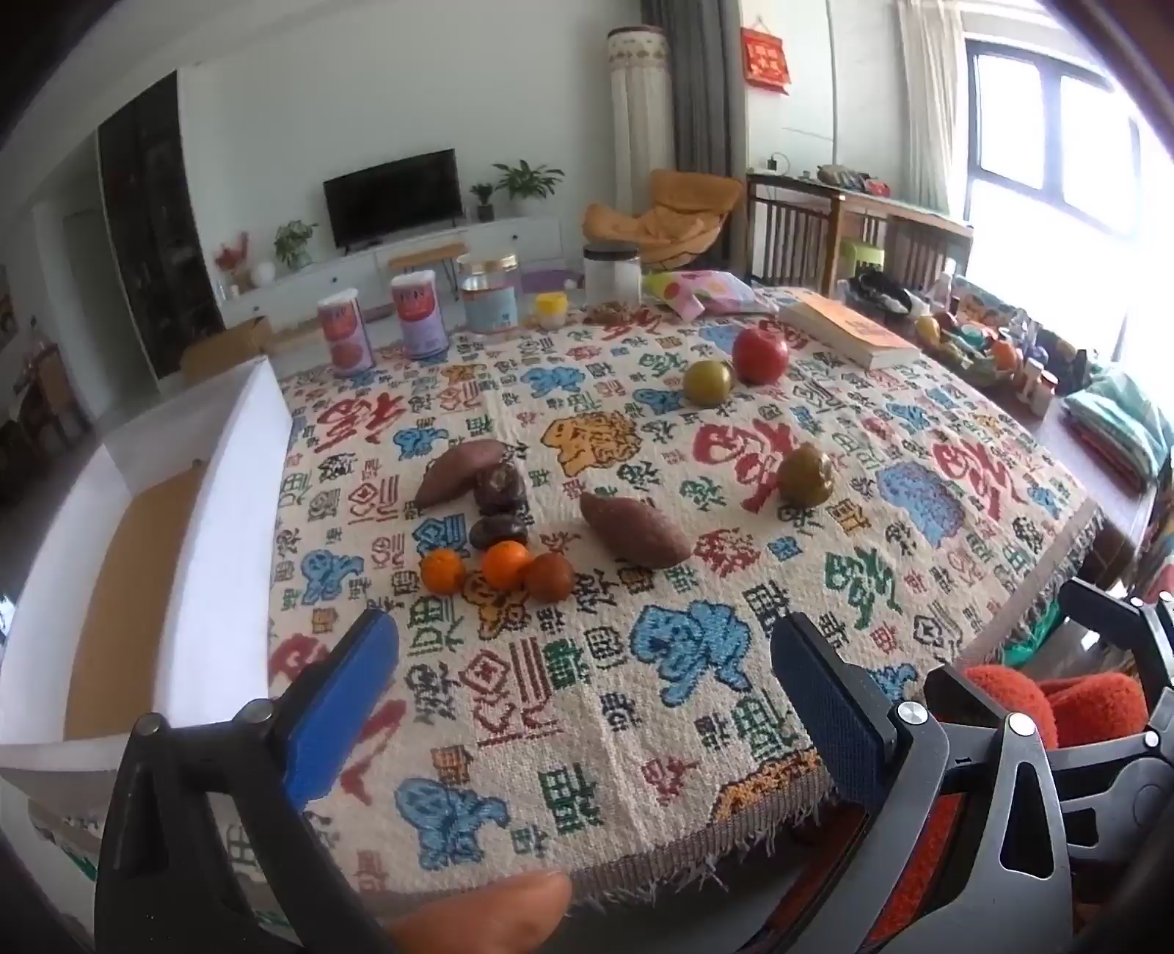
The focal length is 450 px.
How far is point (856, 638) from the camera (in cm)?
24.8
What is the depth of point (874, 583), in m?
0.277
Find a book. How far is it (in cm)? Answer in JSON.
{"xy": [866, 343], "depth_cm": 51.9}
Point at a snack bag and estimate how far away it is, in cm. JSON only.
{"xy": [690, 293], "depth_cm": 62.5}
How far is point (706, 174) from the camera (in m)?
2.032
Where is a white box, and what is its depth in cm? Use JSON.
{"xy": [234, 422], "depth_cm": 32.2}
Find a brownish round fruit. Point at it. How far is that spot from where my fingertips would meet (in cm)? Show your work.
Where the fingertips would meet: pixel (580, 604), depth ≈ 13.1 cm
Brownish round fruit: pixel (552, 574), depth ≈ 28.2 cm
Ahead = object depth - fingertip depth = 28.2 - 13.1 = 15.1 cm
Right of the fingertips ≈ -1.8 cm
Down from the fingertips ≈ 2.1 cm
Distance = √(ahead² + right² + down²) = √(15.1² + (-1.8)² + 2.1²) = 15.4 cm
